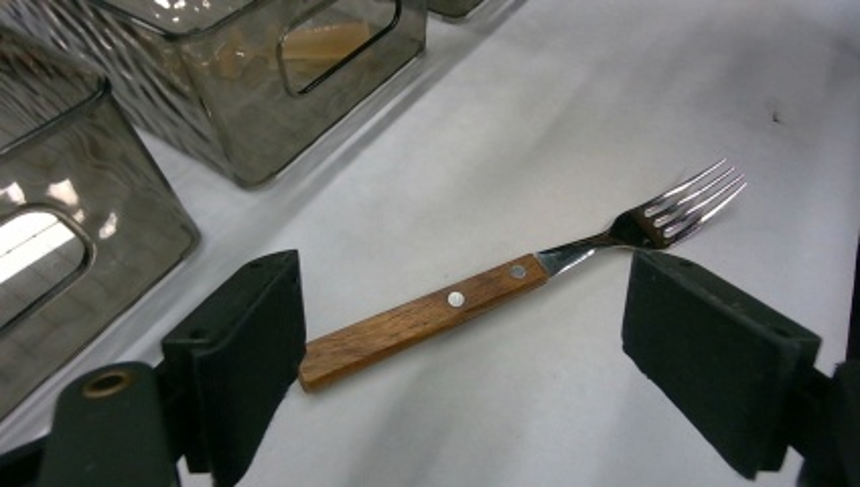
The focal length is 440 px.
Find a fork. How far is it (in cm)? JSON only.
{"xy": [662, 222], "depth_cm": 19.9}
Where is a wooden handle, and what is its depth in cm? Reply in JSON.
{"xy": [347, 350], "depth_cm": 15.3}
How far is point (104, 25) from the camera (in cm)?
16.4
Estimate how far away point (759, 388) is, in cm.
6.6
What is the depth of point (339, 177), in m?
0.21
